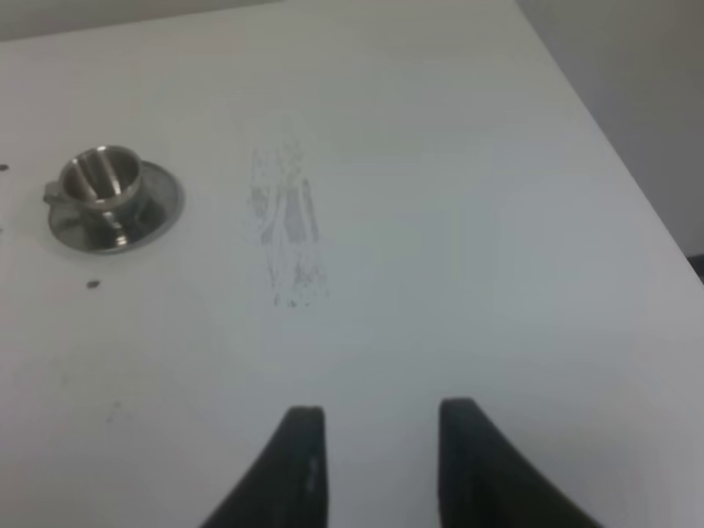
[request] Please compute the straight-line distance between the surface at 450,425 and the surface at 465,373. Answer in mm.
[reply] About 295 mm
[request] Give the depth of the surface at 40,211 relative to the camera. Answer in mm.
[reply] About 496 mm
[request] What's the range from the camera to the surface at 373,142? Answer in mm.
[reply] About 533 mm
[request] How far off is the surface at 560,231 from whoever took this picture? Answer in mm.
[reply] About 465 mm
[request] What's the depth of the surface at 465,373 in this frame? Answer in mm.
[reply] About 395 mm
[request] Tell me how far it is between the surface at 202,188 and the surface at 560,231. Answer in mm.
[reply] About 264 mm
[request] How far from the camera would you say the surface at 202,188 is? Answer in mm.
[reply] About 505 mm
